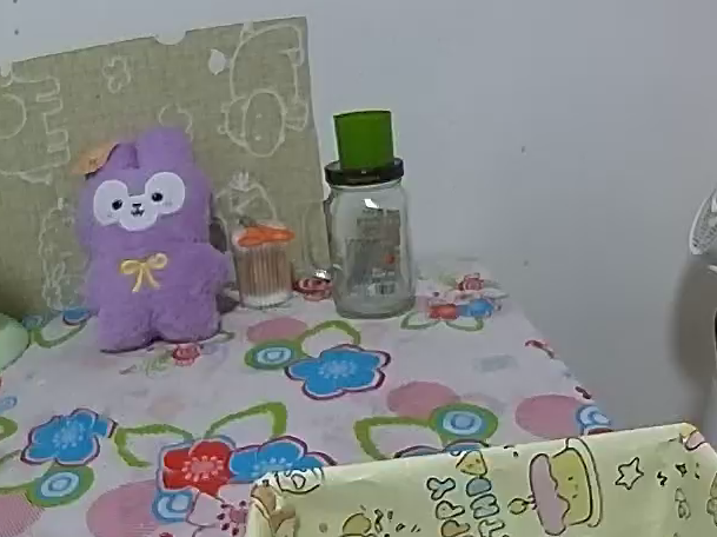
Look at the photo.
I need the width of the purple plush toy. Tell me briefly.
Somewhere near 12.1 cm.
